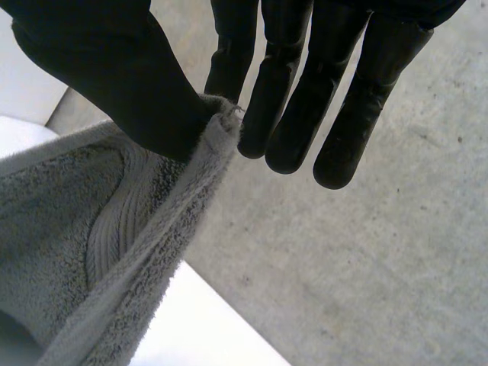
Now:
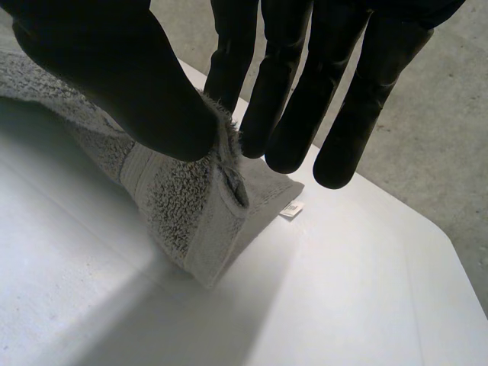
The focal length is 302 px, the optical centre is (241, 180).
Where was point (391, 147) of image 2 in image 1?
[334, 355]
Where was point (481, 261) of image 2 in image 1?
out of view
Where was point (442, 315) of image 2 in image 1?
out of view
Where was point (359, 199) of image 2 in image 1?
out of view
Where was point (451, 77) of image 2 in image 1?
[384, 301]
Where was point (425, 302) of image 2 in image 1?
out of view
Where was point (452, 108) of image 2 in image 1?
[387, 329]
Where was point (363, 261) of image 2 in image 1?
out of view
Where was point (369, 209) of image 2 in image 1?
out of view
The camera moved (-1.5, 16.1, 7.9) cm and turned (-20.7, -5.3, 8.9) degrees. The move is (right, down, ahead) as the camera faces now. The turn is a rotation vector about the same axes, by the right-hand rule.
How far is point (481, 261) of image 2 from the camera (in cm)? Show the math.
Match in image 1: out of view, so can't triangulate
Estimated depth ≈ 62.7 cm
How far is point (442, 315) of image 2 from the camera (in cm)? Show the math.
Match in image 1: out of view, so can't triangulate
Estimated depth ≈ 36.8 cm
